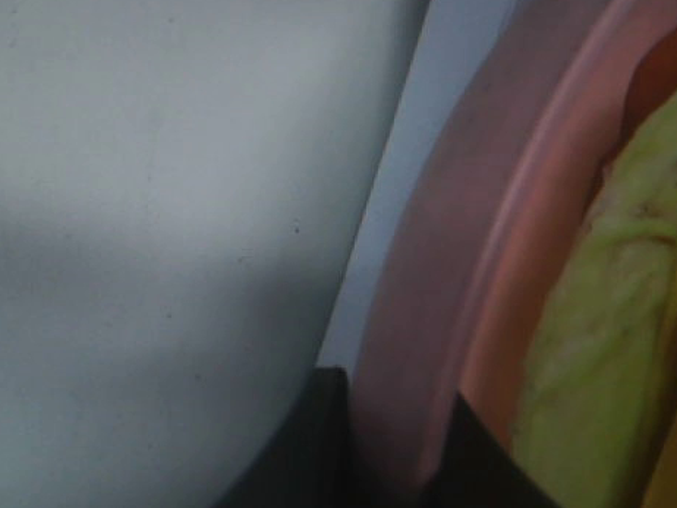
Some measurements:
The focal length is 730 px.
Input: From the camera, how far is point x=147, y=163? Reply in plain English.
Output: From the lens, point x=147, y=163 is about 16.7 cm away.
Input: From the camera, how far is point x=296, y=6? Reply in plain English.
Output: From the lens, point x=296, y=6 is about 17.6 cm away.
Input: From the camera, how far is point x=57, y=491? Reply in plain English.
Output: From the lens, point x=57, y=491 is about 17.4 cm away.
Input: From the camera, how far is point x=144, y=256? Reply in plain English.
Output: From the lens, point x=144, y=256 is about 17.2 cm away.
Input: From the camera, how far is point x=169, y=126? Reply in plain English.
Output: From the lens, point x=169, y=126 is about 16.7 cm away.
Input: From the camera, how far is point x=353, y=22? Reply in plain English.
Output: From the lens, point x=353, y=22 is about 18.4 cm away.
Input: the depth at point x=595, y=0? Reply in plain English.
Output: Relative to the camera, point x=595, y=0 sits at a depth of 8.6 cm.
